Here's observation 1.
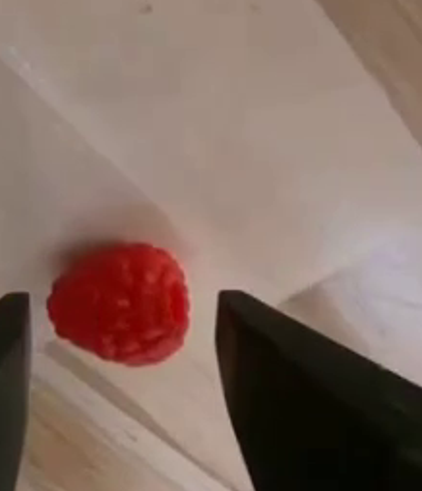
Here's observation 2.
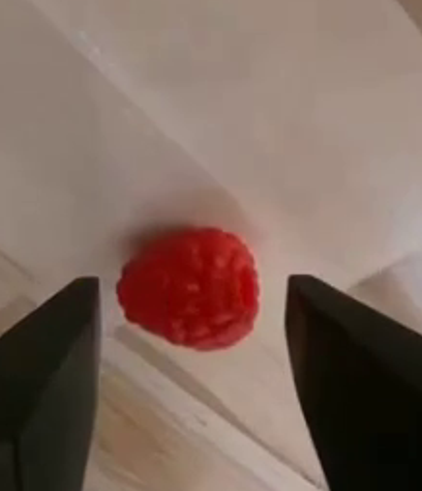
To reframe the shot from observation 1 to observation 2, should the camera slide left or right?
left
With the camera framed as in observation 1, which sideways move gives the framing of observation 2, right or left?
left
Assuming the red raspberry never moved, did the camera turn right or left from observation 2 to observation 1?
right
